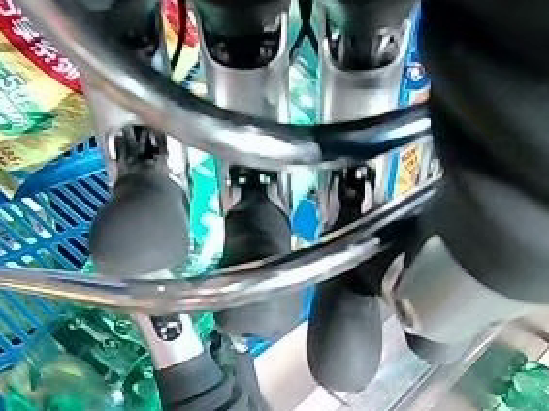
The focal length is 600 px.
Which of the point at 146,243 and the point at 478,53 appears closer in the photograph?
the point at 478,53

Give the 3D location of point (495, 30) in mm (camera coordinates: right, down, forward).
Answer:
(18, -14, 55)

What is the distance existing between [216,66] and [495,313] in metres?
0.072

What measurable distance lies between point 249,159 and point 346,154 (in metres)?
0.019

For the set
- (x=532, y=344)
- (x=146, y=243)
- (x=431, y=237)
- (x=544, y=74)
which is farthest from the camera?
(x=532, y=344)

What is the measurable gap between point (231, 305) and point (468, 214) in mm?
55

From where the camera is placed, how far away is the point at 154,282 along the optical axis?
0.120m

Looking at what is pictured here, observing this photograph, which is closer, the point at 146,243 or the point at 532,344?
the point at 146,243

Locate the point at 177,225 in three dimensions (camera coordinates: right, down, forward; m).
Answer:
(-0.021, 0.004, 0.130)

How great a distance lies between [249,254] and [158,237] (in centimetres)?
2.1

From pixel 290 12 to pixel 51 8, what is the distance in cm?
6.4

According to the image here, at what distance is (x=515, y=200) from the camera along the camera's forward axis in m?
0.066

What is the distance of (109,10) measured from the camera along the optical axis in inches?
3.64

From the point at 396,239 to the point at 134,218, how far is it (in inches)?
2.06

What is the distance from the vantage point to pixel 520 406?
562 millimetres

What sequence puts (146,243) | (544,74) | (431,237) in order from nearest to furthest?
(544,74)
(431,237)
(146,243)

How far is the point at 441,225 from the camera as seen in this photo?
8.3cm

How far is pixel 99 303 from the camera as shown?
124 mm

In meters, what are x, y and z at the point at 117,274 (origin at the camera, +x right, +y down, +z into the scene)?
(-0.032, 0.014, 0.124)

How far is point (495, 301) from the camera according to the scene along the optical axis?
0.083 meters

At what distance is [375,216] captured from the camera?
0.362ft

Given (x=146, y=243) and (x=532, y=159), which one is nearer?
(x=532, y=159)

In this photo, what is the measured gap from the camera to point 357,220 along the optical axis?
4.44 inches
